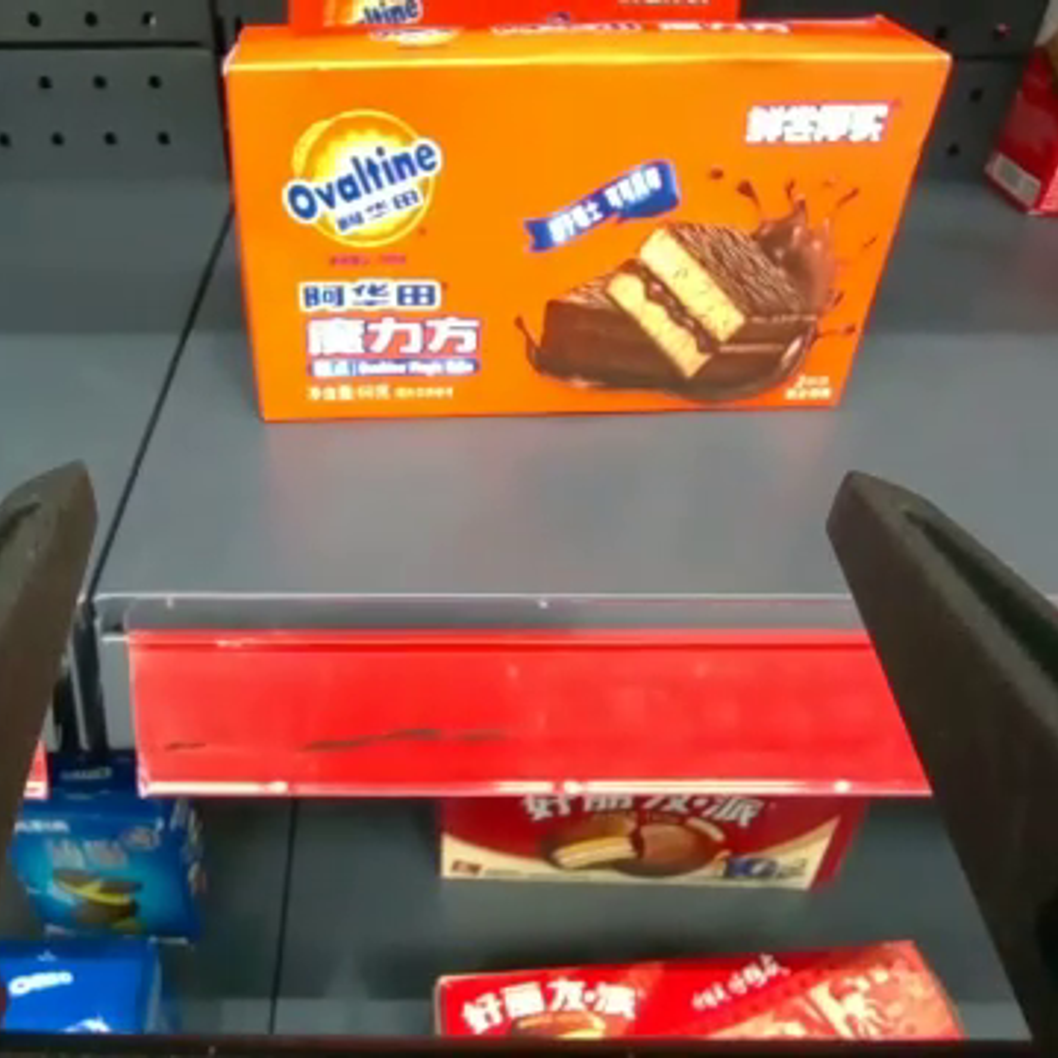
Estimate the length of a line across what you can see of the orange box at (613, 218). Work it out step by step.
True size ≈ 17.4 cm
Edges: (238, 224), (896, 214)
Size in pixels = sqrt((896 - 238)^2 + (224 - 214)^2) = 658 px
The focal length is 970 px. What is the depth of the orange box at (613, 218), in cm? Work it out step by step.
Distance = focal length * true size / size in pixels = 970 * 17.4 / 658 = 25.7 cm
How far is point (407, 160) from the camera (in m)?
0.237
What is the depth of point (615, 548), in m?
0.245
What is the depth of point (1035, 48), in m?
0.416
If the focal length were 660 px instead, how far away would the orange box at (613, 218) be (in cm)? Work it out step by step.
Distance = focal length * true size / size in pixels = 660 * 17.4 / 658 = 17.5 cm
